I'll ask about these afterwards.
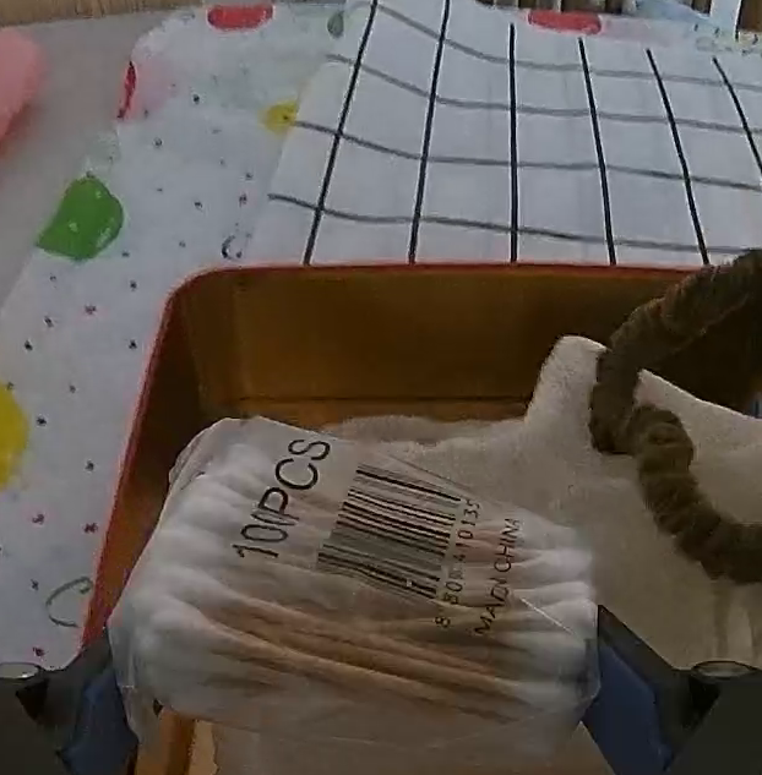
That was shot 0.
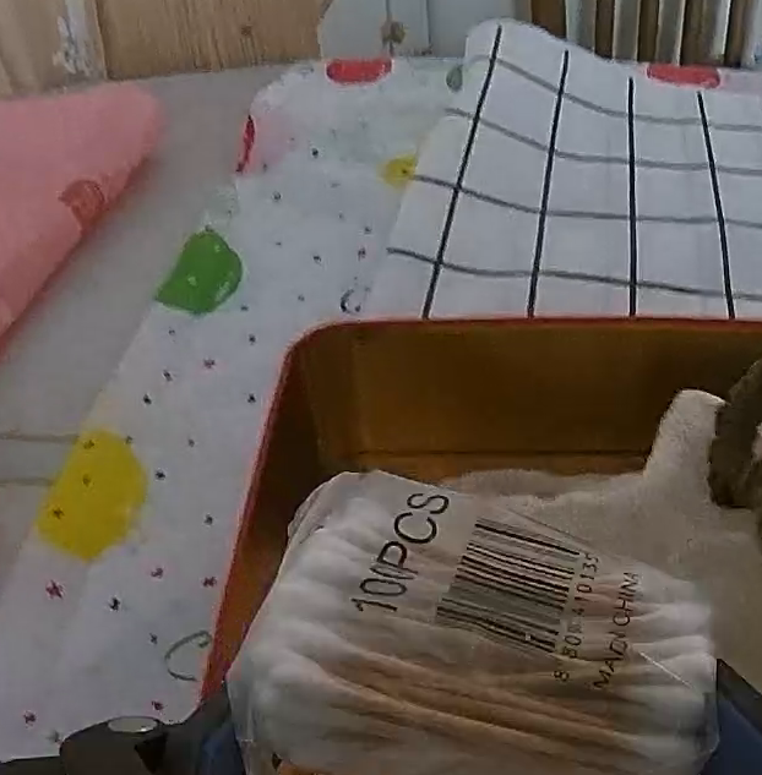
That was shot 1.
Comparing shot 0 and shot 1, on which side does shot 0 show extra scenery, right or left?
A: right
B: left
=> A
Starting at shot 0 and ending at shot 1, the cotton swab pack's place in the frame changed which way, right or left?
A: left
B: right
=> B
